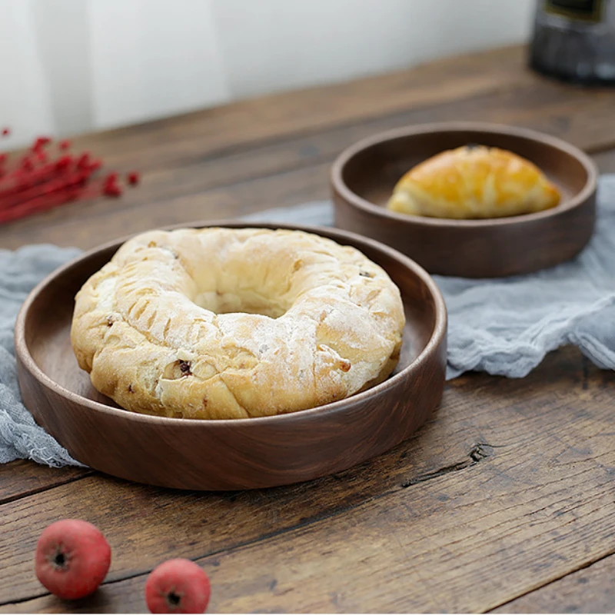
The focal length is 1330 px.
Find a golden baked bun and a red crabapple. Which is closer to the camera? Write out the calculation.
Golden baked bun: pixel (234, 323), depth ≈ 58.9 cm
Red crabapple: pixel (71, 558), depth ≈ 51.8 cm
Depths: 51.8 < 58.9
Closer to the camera: red crabapple
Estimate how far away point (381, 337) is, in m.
0.60
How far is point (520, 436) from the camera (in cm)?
61.6
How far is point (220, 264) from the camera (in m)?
0.66
